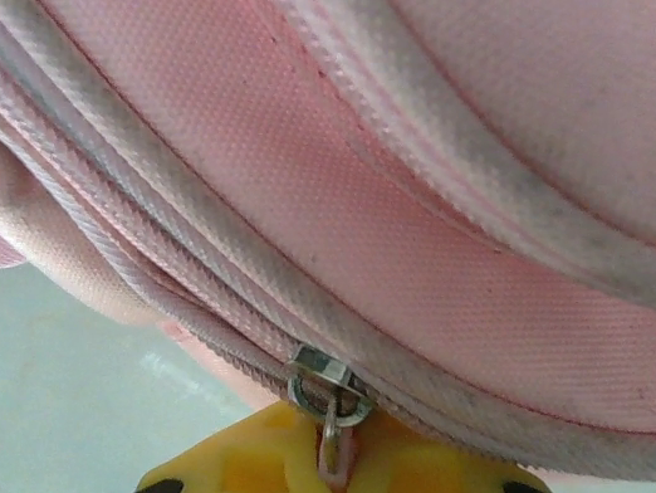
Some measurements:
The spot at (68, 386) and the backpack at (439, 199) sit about 18 centimeters from each other.
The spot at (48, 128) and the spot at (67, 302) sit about 15 centimeters from each other.
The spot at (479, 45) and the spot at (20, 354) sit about 21 centimeters from each other.
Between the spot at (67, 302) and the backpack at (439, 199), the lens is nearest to the backpack at (439, 199).
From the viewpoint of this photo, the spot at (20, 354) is 19 centimeters away.
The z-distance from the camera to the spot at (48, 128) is 6 centimeters.
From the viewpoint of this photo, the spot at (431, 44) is 5 centimeters away.
